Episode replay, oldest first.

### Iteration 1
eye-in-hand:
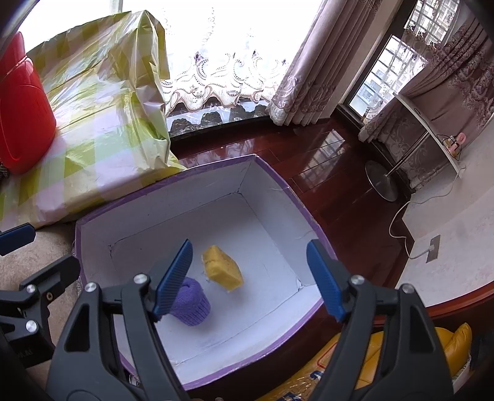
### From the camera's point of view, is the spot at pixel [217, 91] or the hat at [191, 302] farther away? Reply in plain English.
The spot at pixel [217, 91] is deeper.

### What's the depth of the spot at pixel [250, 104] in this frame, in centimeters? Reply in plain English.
Maybe 124.2cm.

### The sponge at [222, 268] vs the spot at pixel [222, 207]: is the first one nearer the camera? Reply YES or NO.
YES.

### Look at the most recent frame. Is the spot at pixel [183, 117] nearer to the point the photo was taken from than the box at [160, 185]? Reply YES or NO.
NO.

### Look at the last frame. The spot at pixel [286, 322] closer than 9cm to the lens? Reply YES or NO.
NO.


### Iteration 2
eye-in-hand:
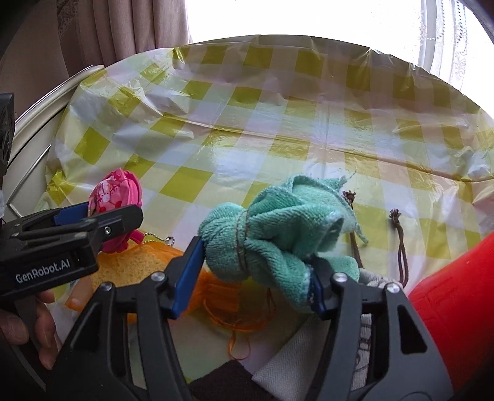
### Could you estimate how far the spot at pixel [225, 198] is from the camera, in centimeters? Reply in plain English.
The depth is 21.6cm.

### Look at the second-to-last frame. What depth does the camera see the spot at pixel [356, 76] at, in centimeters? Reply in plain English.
Around 140.0cm.

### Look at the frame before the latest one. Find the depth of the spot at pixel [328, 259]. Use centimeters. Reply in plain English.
That's 9.1cm.

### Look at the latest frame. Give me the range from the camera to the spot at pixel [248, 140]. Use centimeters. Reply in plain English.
It's about 29.5cm away.

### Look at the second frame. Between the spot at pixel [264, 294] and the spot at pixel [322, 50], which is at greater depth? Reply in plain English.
Farther: the spot at pixel [322, 50]

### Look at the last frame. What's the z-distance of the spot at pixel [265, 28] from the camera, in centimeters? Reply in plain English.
35.2cm, roughly.

